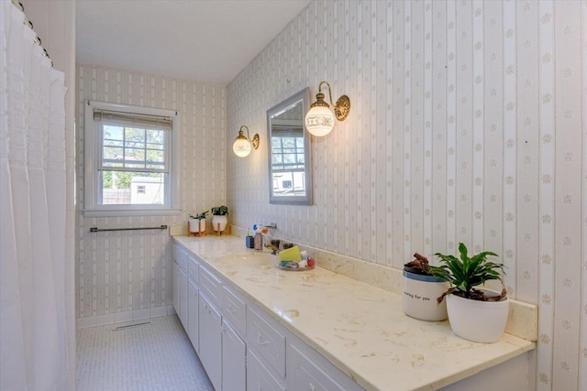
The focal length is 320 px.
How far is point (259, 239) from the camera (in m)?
2.500
